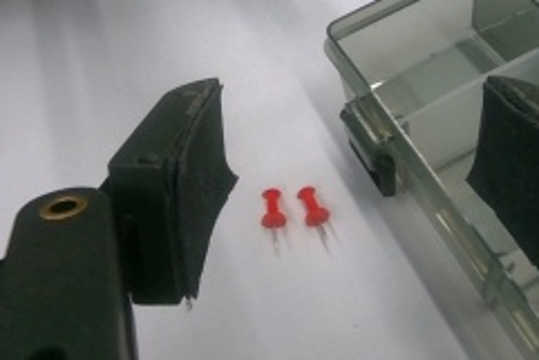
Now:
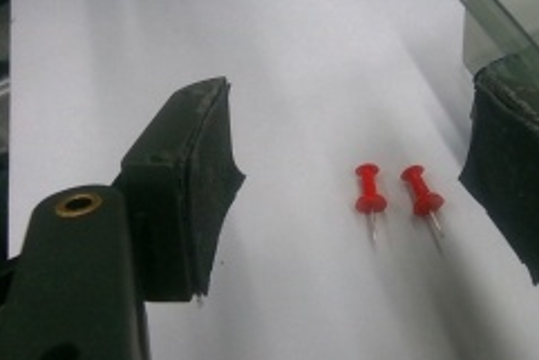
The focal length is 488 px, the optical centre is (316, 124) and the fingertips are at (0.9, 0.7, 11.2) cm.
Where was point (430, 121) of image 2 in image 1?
[322, 150]
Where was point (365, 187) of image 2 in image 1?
[269, 207]
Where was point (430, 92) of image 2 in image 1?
[323, 127]
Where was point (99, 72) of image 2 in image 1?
[54, 127]
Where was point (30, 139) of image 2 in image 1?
out of view
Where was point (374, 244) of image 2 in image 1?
[278, 254]
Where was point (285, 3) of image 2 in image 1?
[207, 60]
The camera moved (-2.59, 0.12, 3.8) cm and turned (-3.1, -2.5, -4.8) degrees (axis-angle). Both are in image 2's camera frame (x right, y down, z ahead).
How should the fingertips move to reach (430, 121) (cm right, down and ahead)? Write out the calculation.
Same point in image 1: (322, 150)
Lens distortion: small
With the camera's turn undone = (322, 150) rotated by (3.1, 2.5, 4.8) degrees = (342, 125)
Parallax in x = 342 − 430 = -88 px
Pixels from centre = 342 − 316 = 26 px
Depth = (focal length × move right − pixels from centre × move ahead) ÷ parallax = (488 × (-2.59) − 26 × 3.8) ÷ (-88) = (-1263.92 − 98.8) ÷ (-88) = -1362.72 ÷ (-88) = 15.5 cm
Right of the camera = (x − centre x) × depth ÷ focal length = (430 − 316) × 15.5 ÷ 488 = 3.6 cm
Down from the camera = (y − centre y) × depth ÷ focal length = (121 − 124) × 15.5 ÷ 488 = -0.1 cm
Offset = (right, down, depth) − fingertips = (3.6, -0.1, 15.5) − (0.9, 0.7, 11.2) = (2.7, -0.8, 4.3) cm
Between the fingers? no
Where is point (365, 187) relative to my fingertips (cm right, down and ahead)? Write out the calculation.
Same point in image 1: (269, 207)
Lens distortion: small
With the camera's turn undone = (269, 207) rotated by (3.1, 2.5, 4.8) degrees = (285, 177)
Parallax in x = 285 − 365 = -80 px
Pixels from centre = 285 − 316 = -31 px
Depth = (focal length × move right − pixels from centre × move ahead) ÷ parallax = (488 × (-2.59) − (-31) × 3.8) ÷ (-80) = (-1263.92 − (-117.8)) ÷ (-80) = -1146.12 ÷ (-80) = 14.3 cm
Right of the camera = (x − centre x) × depth ÷ focal length = (365 − 316) × 14.3 ÷ 488 = 1.4 cm
Down from the camera = (y − centre y) × depth ÷ focal length = (187 − 124) × 14.3 ÷ 488 = 1.8 cm
Offset = (right, down, depth) − fingertips = (1.4, 1.8, 14.3) − (0.9, 0.7, 11.2) = (0.5, 1.1, 3.1) cm
Between the fingers? no
